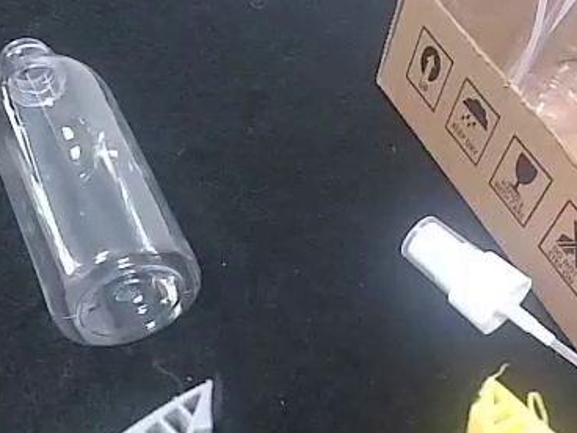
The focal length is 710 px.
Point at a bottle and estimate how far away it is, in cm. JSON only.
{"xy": [115, 262], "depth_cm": 19.1}
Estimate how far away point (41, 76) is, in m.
0.227
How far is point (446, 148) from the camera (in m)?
0.285
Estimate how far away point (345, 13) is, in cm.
35.1
